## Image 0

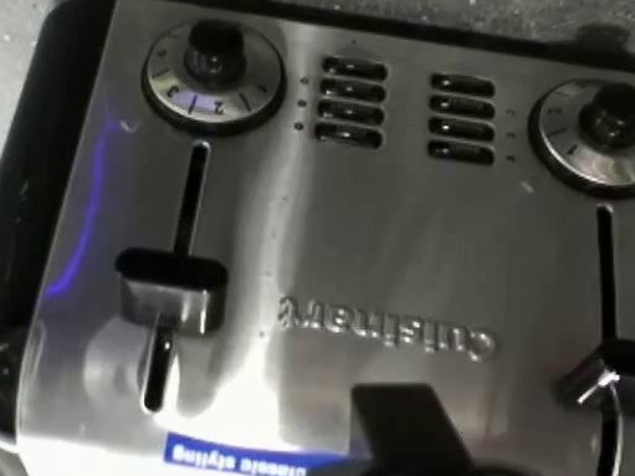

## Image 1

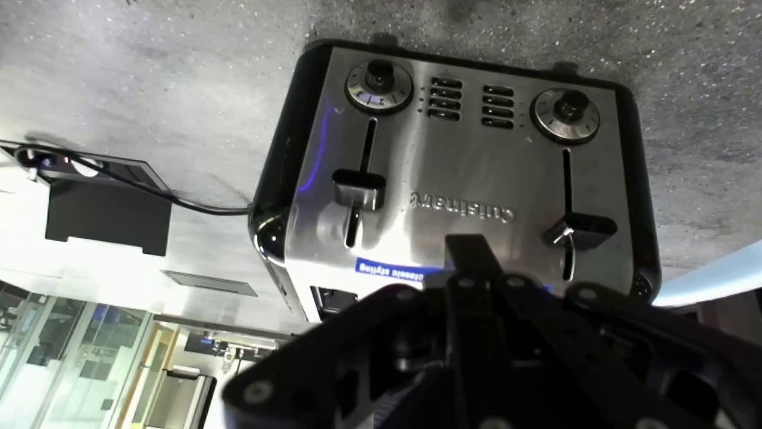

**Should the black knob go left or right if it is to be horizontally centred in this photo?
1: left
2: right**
1: left

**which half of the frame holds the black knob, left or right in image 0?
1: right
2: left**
1: right

